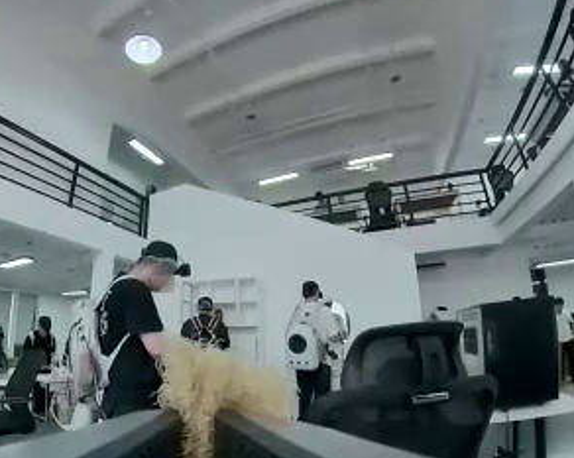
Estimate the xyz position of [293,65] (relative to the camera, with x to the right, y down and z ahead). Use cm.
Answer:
(23.0, -291.4, 516.4)

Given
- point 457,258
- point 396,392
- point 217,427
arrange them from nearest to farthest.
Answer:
point 217,427, point 396,392, point 457,258

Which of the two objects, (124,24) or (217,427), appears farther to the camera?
(124,24)

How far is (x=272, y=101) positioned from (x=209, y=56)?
1.49m

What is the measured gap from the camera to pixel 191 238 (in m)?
4.02

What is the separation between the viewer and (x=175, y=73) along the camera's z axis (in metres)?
4.94

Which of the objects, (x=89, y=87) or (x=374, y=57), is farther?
(x=374, y=57)

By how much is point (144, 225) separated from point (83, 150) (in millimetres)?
1490

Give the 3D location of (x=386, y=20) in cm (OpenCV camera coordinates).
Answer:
(176.4, -336.2, 451.2)

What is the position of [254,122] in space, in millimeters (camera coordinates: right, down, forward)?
(-611, -2231, 6135)

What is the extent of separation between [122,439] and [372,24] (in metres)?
5.86

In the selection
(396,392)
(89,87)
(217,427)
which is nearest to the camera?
(217,427)

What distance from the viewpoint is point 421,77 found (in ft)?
17.55

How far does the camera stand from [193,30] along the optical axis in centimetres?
420.6

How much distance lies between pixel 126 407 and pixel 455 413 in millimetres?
1124

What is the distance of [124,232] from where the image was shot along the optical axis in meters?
3.92

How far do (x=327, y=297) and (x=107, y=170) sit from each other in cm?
387.8

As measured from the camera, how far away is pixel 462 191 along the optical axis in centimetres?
492.3

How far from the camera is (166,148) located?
525.0 centimetres

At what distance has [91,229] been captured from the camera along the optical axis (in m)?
3.37

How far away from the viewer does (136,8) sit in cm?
360.7

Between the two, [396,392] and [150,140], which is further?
[150,140]

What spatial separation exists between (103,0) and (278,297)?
495.9cm
